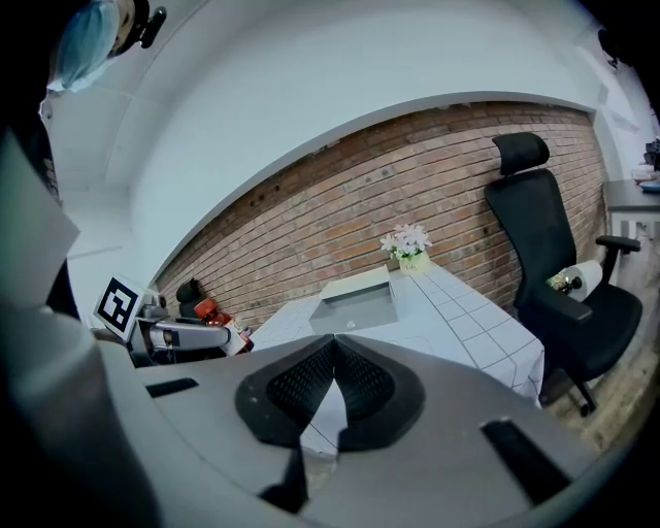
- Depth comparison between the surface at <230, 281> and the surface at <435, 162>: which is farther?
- the surface at <230, 281>
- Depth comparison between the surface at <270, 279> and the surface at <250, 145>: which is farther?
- the surface at <270, 279>
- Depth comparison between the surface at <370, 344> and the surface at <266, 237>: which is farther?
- the surface at <266, 237>
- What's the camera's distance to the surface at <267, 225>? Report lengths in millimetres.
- 851 mm
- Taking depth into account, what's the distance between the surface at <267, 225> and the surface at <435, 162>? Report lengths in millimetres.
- 930 mm
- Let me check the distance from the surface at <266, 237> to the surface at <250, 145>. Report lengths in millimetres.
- 505 mm
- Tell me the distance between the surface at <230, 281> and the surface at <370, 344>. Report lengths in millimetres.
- 1221 mm
